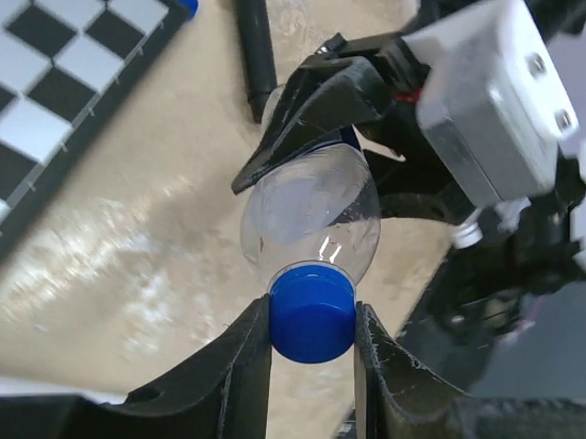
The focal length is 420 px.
Quick one: in the image, is the round blue plastic screw cap at 313,311 down or up from the bottle at 311,221? Answer: Down.
Would moving the gripper ahead by 1.9 centimeters carry its fingertips past the bottle at 311,221? Reply YES or NO. Answer: NO.
